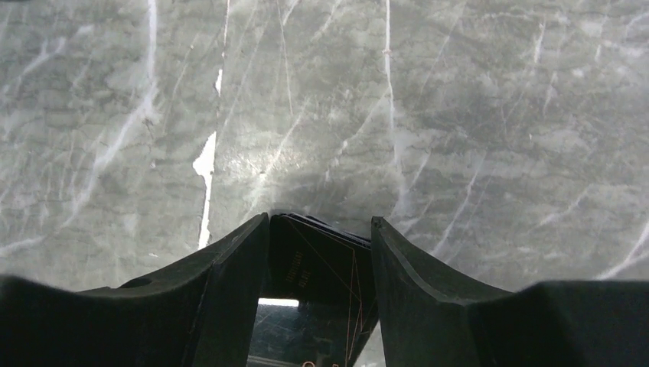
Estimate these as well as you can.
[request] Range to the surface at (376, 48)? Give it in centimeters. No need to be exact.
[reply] 15 centimeters
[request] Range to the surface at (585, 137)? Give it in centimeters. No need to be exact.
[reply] 14 centimeters
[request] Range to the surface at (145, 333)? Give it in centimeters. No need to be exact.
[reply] 5 centimeters
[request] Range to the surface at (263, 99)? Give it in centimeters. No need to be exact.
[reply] 15 centimeters
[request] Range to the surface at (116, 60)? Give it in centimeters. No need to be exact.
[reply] 16 centimeters
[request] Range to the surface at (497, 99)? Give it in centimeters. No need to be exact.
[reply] 15 centimeters
